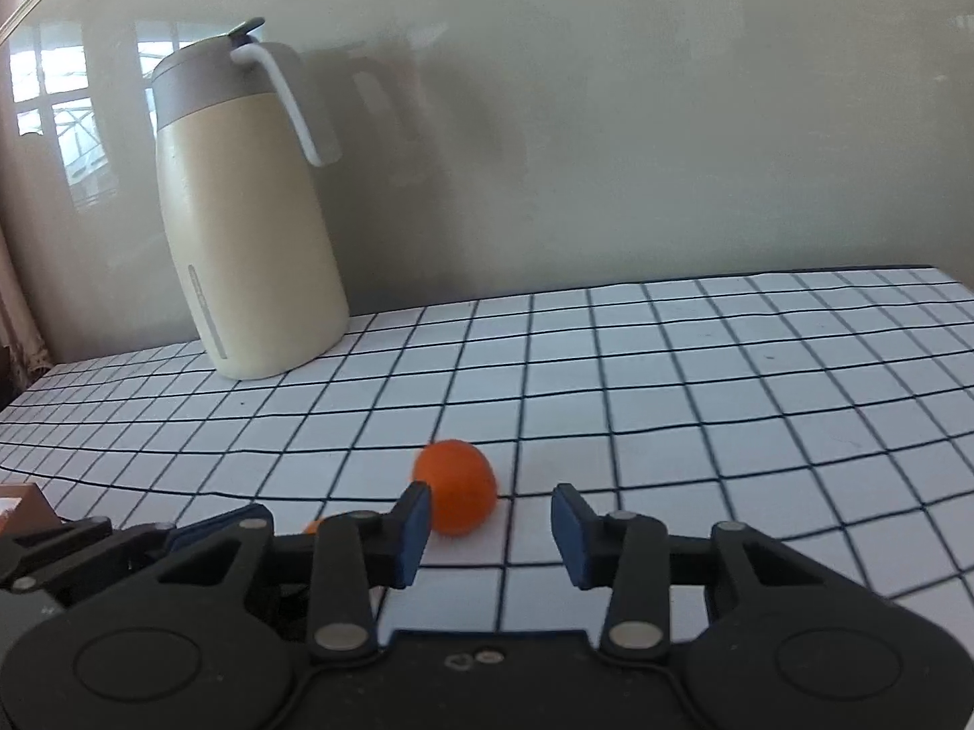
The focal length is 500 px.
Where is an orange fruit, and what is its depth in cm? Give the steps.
Position in the image: (455, 469)
Edges: (439, 441), (474, 529)
Size in the image = sqrt((474 - 439)**2 + (529 - 441)**2) = 95 px
Actual size ~ 3.8 cm
Depth = focal length * actual size / size in the image = 500 * 3.8 / 95 = 20.0 cm
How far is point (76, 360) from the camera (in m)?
0.585
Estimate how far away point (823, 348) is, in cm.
27.7
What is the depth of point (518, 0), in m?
0.332
